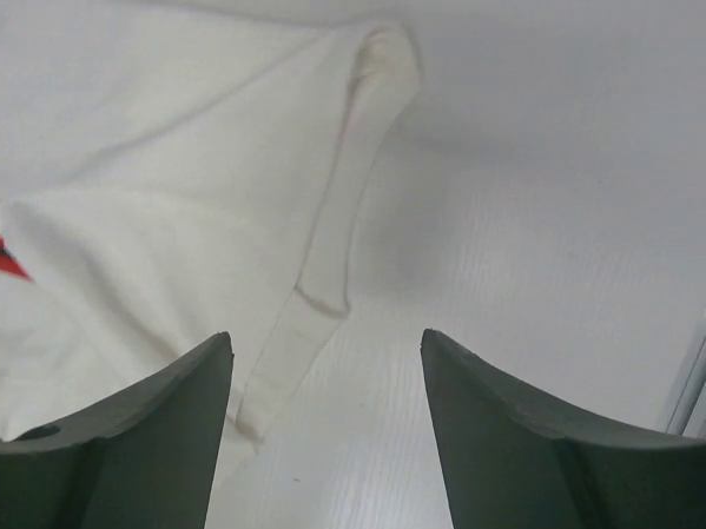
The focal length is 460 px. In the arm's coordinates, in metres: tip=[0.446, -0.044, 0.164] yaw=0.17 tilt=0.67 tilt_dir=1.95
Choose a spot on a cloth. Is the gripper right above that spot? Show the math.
Cloth: pixel (165, 159)
Spot straight below the gripper: (366, 265)
Gap right in the picture ≈ -0.130 m
Gap up in the picture ≈ 0.066 m
Picture right, in the arm's axes = (cos(yaw), sin(yaw)) = (cos(0.17), sin(0.17)) = (0.986, 0.169)
Picture up, in the arm's axes = (-sin(yaw), cos(yaw)) = (-0.169, 0.986)
Move = gap right × picture right + gap up × picture up = -0.130 × (0.986, 0.169) + 0.066 × (-0.169, 0.986) = (-0.139, 0.043) m
Goal = tip + move = (0.446, -0.044) + (-0.139, 0.043) = (0.307, -0.001) m
Distance to move = √((-0.139)² + 0.043²) = 0.145 m
Lined up (within 0.02 m)? 0.145 ≥ 0.02, so no
